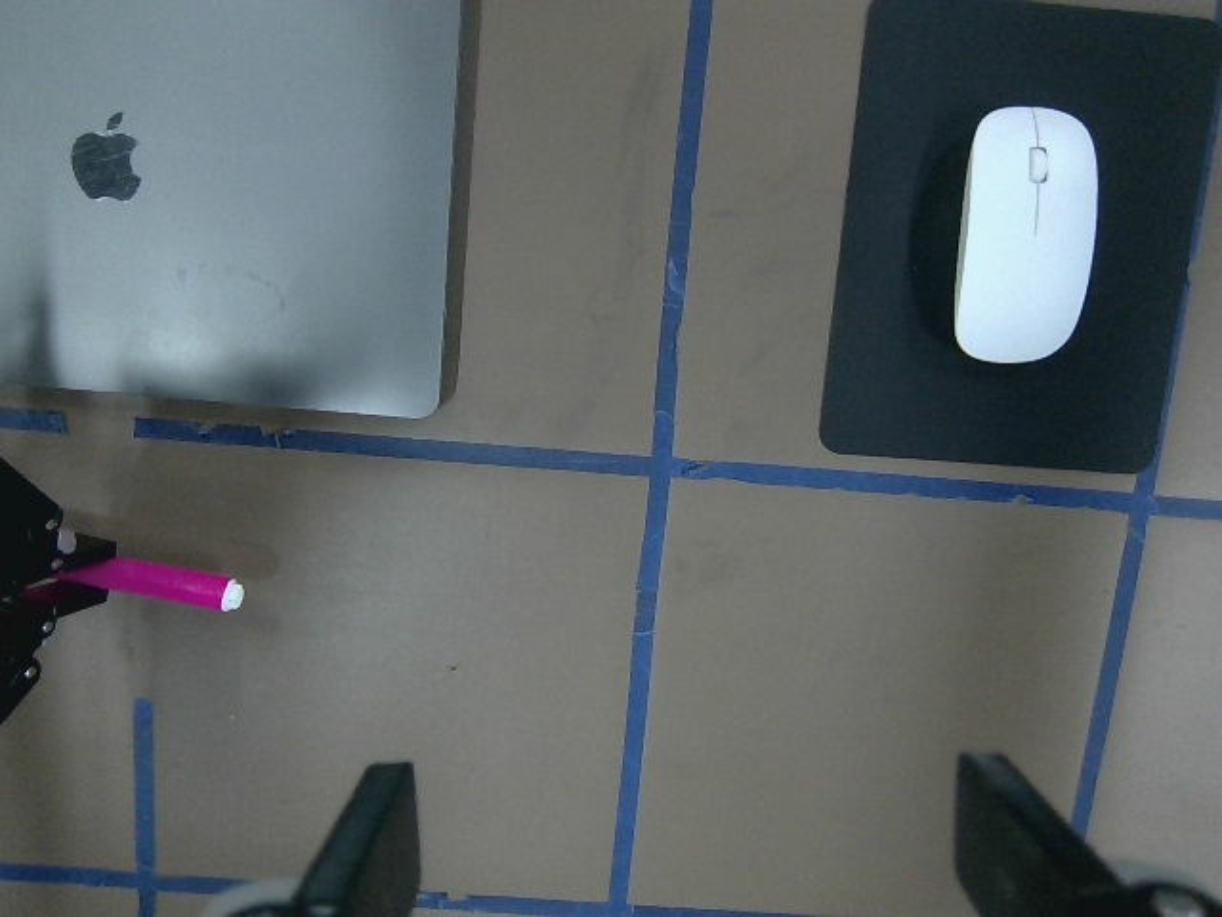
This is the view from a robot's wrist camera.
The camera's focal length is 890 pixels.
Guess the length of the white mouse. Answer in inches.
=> 4.4 inches
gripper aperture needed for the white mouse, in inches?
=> 2.4 inches
